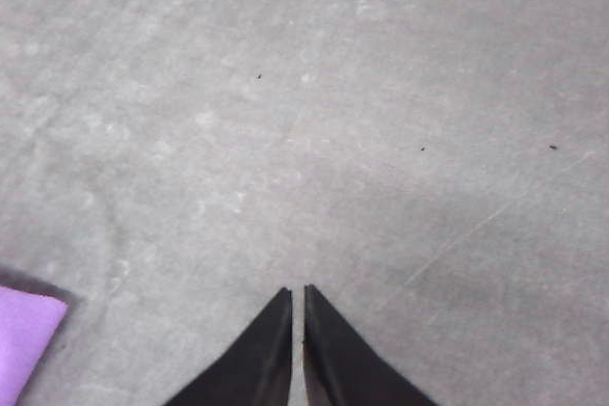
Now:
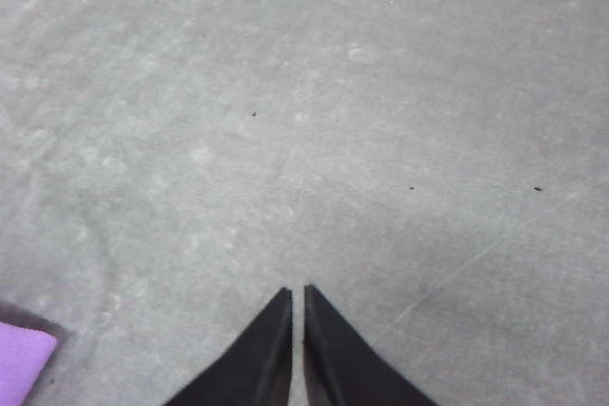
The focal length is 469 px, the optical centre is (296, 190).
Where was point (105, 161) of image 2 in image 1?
[109, 127]
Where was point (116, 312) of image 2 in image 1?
[125, 277]
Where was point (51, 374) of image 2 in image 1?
[62, 339]
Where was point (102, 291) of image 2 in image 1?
[110, 257]
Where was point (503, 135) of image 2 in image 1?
[518, 92]
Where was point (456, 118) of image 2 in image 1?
[469, 76]
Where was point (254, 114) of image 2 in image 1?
[259, 76]
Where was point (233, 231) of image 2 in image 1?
[240, 195]
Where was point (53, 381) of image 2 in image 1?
[64, 346]
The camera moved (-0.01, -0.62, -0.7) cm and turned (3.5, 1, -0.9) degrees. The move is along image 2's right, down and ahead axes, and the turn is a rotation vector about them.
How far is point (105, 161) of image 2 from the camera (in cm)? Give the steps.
Match in image 1: (109, 127)
Lens distortion: small
Corrected for the turn = (109, 127) rotated by (-3.5, -1, 0.9) degrees = (101, 153)
Shift in y = 153 - 161 = -8 px, too small to triangulate
Estimated depth ≈ 38.1 cm
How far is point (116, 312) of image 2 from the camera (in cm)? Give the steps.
Match in image 1: (125, 277)
Lens distortion: small
Corrected for the turn = (125, 277) rotated by (-3.5, -1, 0.9) degrees = (112, 305)
Shift in y = 305 - 312 = -7 px, too small to triangulate
Estimated depth ≈ 31.3 cm
